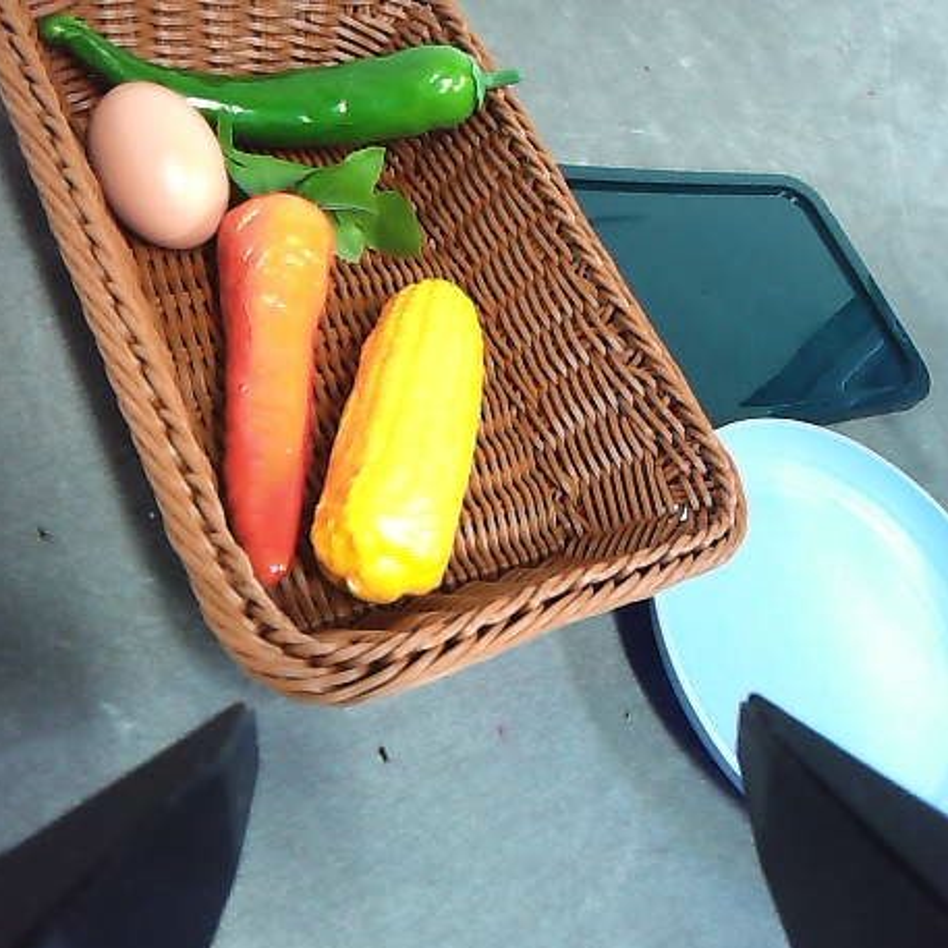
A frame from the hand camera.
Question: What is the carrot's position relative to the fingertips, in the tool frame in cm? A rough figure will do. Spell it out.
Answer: left by eight centimetres / up by zero centimetres / forward by twenty centimetres

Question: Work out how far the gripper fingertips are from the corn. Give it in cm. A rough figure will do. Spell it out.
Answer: eighteen centimetres

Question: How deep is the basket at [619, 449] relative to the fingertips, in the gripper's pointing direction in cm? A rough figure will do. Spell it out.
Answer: twenty-four centimetres

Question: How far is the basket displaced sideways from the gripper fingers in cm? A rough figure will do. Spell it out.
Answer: right by four centimetres

